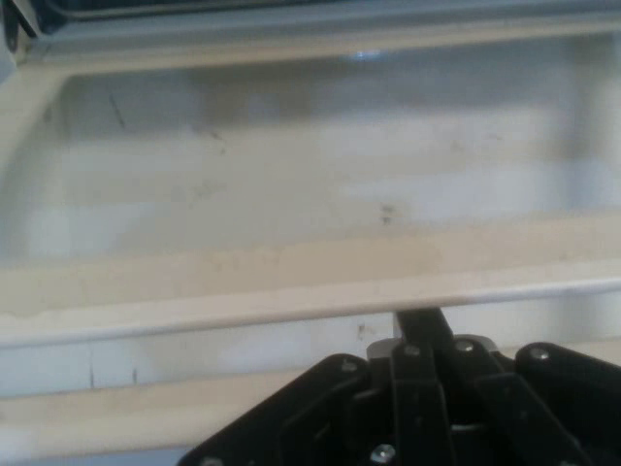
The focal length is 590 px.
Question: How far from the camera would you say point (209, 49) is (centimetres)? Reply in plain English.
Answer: About 38.2cm.

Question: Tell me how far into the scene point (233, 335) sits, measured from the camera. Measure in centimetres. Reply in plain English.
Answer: Looks like 34.8cm.

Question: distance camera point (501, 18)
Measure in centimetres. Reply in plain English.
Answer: Approximately 38.2cm.

